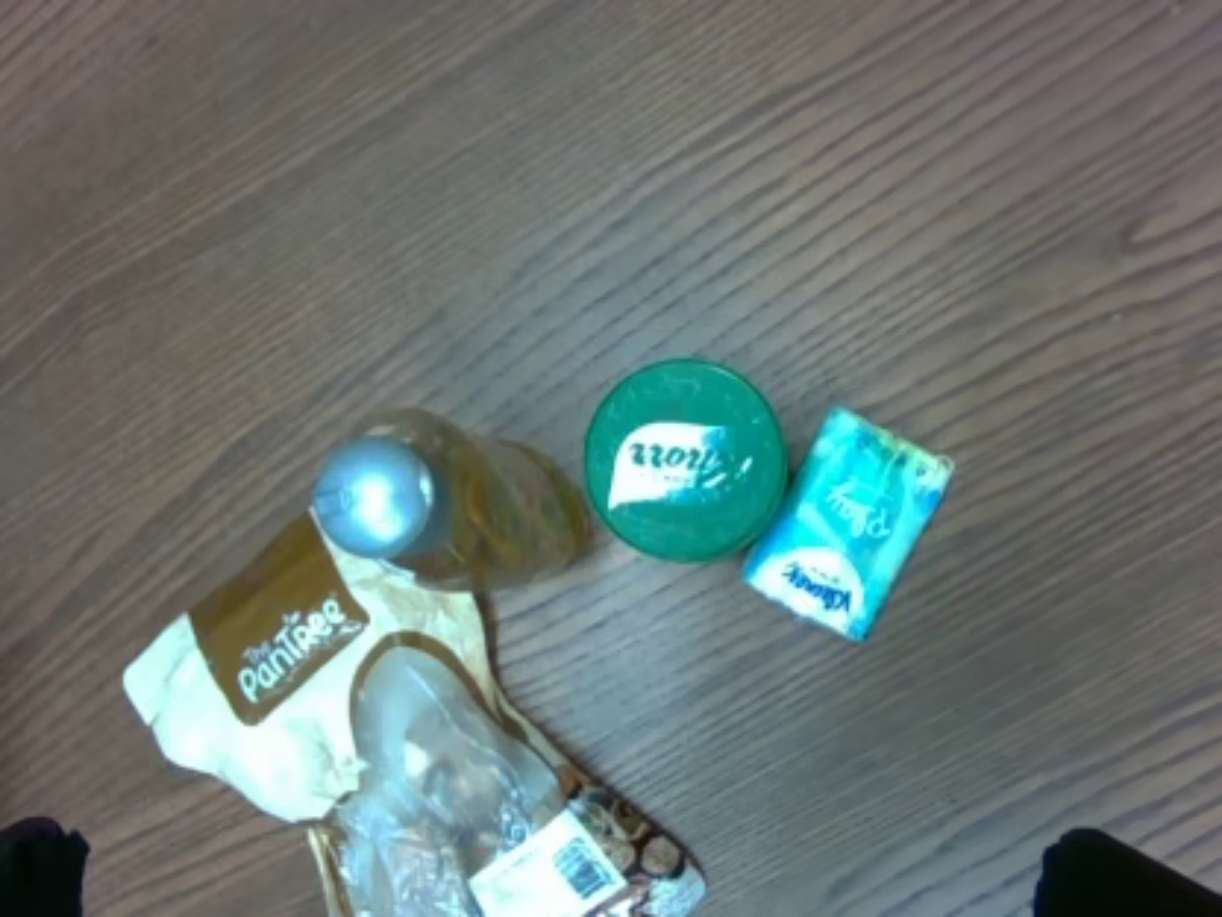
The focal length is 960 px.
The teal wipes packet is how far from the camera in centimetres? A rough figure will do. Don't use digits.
Thirty-five centimetres
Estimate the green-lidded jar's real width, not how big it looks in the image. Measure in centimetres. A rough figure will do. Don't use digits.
Six centimetres
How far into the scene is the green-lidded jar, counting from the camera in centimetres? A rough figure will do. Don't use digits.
Thirty centimetres
